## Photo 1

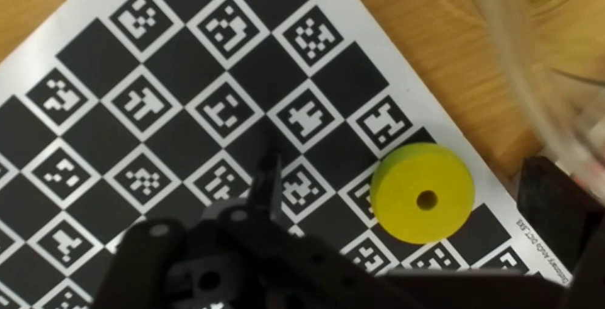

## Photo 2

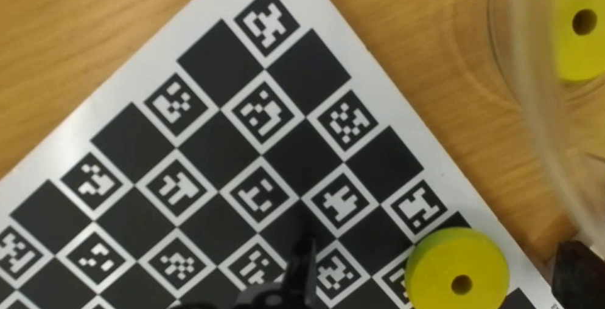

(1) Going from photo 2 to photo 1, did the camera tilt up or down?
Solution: down
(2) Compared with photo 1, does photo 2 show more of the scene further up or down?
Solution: up
